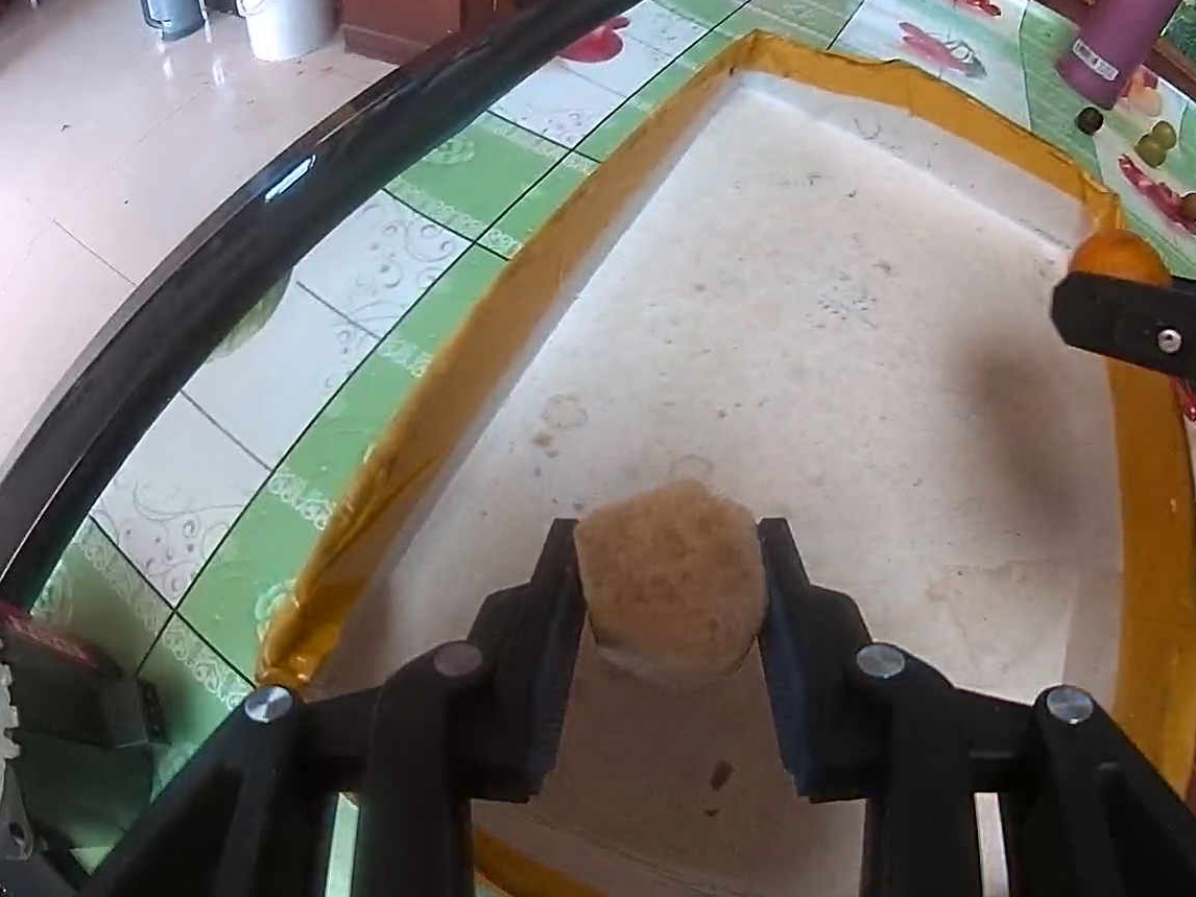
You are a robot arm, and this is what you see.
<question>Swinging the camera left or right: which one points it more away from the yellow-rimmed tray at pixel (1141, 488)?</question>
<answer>left</answer>
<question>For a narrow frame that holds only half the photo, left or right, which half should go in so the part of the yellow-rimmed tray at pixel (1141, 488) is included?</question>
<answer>right</answer>
